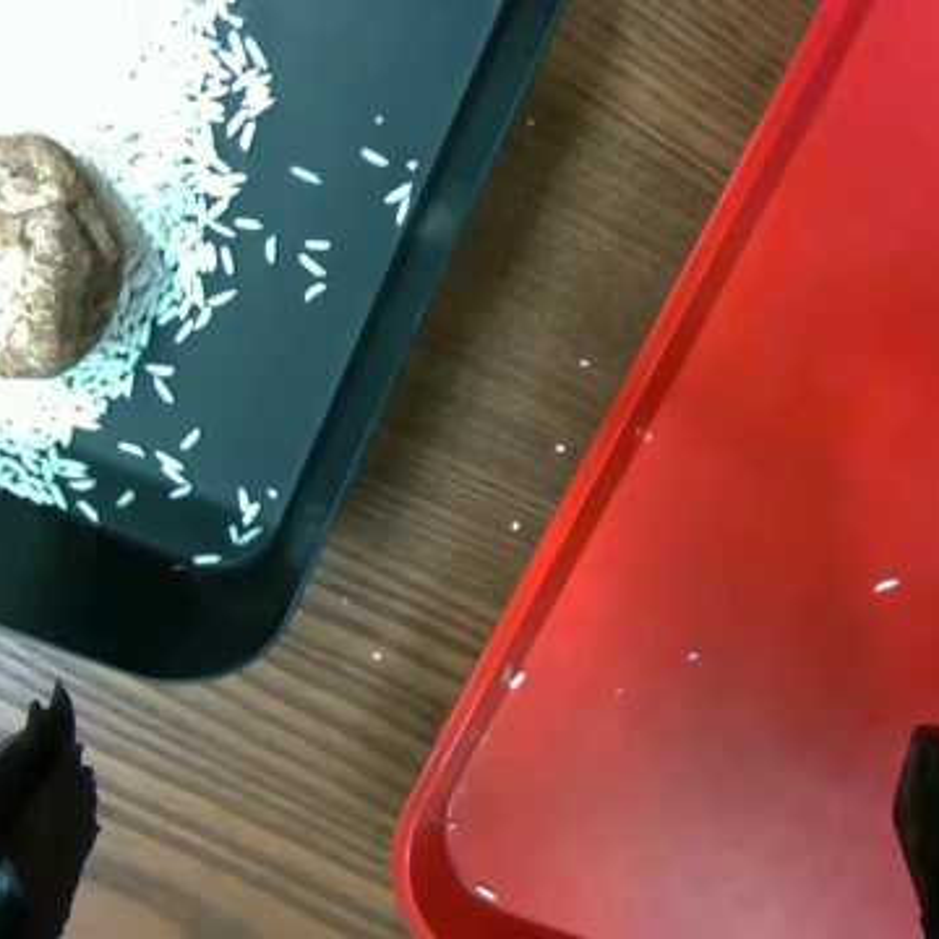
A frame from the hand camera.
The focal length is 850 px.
- fingertips to the black tray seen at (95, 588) along approach axis (m): 0.088
- the black tray left-right relation to gripper: left
